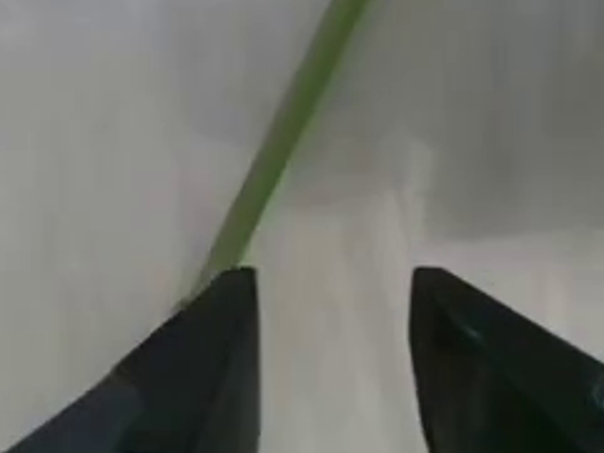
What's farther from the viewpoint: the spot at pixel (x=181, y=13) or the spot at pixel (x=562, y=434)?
The spot at pixel (x=181, y=13).
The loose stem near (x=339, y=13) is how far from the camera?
About 4.5 inches.
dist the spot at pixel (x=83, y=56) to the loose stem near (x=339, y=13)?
About 1.7 inches.
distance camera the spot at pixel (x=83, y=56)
About 5.0 inches.
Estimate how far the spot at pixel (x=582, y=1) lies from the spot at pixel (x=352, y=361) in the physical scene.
About 2.7 inches.
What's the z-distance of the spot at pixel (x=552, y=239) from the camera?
About 4.9 inches.
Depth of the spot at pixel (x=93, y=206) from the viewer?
About 5.5 inches.
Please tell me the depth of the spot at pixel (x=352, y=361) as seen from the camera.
About 5.6 inches.
